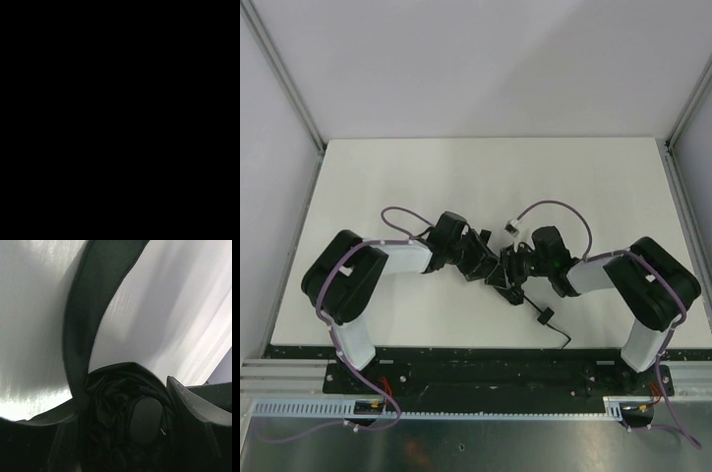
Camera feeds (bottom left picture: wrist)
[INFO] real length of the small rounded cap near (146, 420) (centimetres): 2.1
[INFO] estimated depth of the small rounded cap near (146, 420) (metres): 0.089
